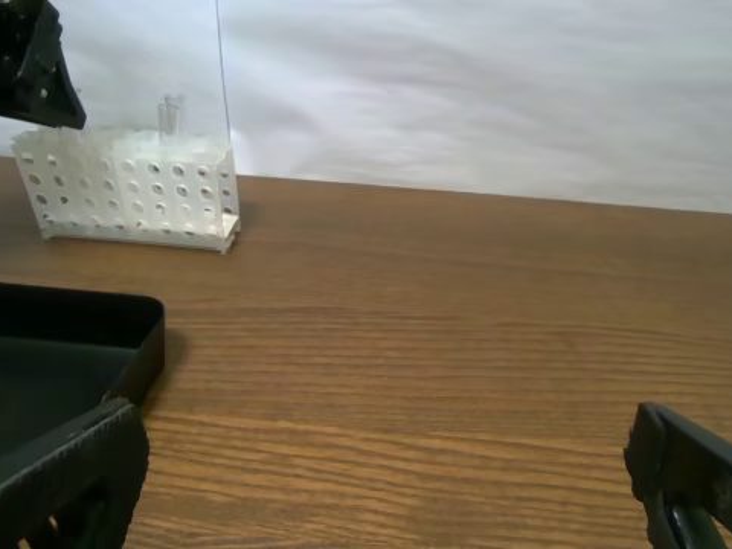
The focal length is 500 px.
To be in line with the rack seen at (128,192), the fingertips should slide 23.5 cm to the left.
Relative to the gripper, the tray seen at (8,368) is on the left.
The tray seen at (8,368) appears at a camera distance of 32.9 cm.
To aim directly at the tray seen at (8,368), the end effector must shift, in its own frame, down.
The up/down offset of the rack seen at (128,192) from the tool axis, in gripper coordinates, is 6.9 cm down.
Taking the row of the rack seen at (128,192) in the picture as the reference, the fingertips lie below it.
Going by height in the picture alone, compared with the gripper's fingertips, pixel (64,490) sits lower.
